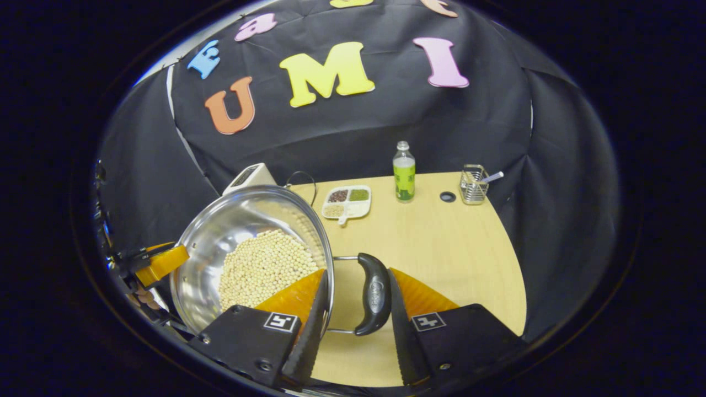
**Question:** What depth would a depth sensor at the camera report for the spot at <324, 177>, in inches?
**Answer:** 34.2

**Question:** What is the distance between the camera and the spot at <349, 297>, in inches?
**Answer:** 13.4

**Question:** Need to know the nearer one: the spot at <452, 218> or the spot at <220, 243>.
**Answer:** spot at <220, 243>

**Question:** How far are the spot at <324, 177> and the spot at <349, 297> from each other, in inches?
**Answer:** 26.1

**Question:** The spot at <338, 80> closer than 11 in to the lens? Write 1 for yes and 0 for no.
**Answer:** 0

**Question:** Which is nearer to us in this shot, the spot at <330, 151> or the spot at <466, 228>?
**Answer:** spot at <466, 228>

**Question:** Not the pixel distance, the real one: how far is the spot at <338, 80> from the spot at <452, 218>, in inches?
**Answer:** 27.4

